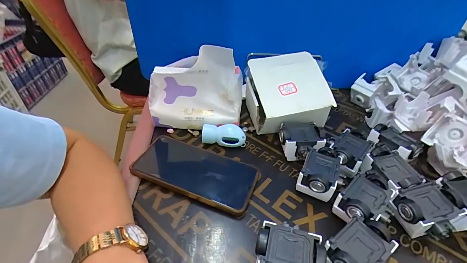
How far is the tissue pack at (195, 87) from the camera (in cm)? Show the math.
Endpoints: (149, 86), (242, 86)
Real size ≈ 14.9 cm
Apparent size = 242 − 149 = 93 px
Focal length ≈ 240 px
Depth = focal length × real size ÷ apparent size = 240 × 14.9 ÷ 93 = 38.5 cm
